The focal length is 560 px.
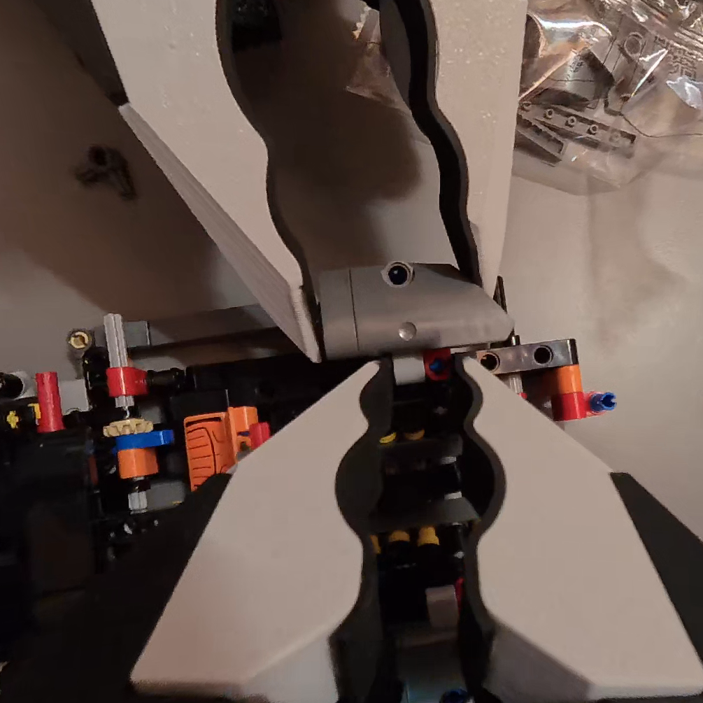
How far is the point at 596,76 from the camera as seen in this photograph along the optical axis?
18.8 centimetres

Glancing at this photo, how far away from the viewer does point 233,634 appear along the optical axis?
0.219ft

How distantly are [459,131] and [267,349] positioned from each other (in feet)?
0.31

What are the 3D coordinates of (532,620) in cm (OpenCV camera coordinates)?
(2.3, 3.4, 6.4)

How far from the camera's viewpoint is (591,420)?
0.595 feet

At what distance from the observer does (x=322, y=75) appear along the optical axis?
205mm

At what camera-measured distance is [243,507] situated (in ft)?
0.28

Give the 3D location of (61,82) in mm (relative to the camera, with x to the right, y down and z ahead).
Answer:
(-91, -84, 209)

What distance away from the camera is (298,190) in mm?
199

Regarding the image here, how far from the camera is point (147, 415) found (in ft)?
0.57

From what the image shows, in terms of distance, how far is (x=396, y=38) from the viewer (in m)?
0.15

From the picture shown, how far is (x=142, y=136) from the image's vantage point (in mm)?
120

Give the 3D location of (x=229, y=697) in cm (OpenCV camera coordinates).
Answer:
(-1.3, 3.9, 6.0)
